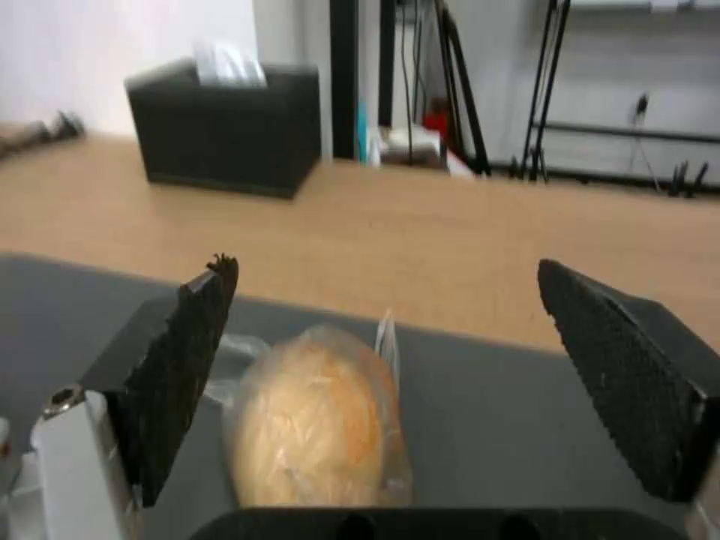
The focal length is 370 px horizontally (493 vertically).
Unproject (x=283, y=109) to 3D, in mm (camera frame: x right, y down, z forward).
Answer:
(-85, -128, 396)

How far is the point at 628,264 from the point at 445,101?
2425 mm

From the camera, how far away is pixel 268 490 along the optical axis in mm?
148

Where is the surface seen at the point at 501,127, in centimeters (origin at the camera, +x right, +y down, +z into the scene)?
(102.0, -76.5, 266.4)

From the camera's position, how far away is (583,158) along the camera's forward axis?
2.572 metres

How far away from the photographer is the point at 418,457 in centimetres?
20.6

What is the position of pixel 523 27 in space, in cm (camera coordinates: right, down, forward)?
(105.5, -117.3, 237.8)

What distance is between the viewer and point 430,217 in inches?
15.61

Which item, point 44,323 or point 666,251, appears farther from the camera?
point 666,251

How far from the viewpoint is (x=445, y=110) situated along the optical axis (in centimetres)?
251.6

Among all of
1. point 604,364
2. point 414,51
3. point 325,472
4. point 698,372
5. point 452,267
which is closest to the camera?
point 698,372

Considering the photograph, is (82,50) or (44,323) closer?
(44,323)

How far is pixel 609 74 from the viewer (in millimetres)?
2356

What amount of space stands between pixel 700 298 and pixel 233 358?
37.8cm

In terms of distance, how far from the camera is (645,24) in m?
2.205

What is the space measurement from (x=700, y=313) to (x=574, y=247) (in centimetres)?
10.0

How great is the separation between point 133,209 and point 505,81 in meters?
2.643

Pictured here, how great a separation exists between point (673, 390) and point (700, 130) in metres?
3.234

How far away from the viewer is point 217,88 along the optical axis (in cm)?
40.3

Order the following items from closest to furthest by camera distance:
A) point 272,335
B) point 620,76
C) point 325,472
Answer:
point 325,472 < point 272,335 < point 620,76

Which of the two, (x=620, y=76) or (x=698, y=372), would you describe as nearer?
(x=698, y=372)

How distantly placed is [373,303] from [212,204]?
222mm

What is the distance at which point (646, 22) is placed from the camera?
2.200m
